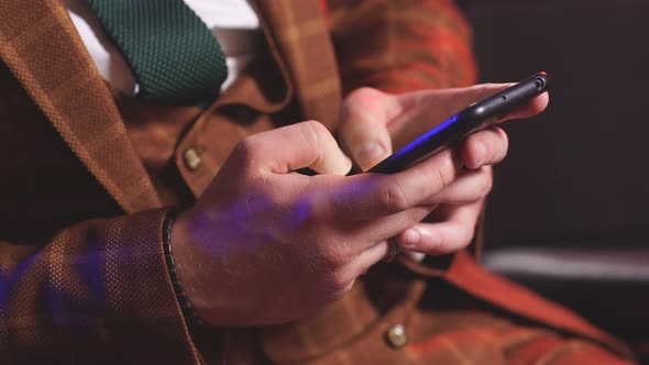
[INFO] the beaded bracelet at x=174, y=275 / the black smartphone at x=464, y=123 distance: 19.6 centimetres
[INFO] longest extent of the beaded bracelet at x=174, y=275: 7.1 centimetres
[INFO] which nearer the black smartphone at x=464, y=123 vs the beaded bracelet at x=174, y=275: the black smartphone
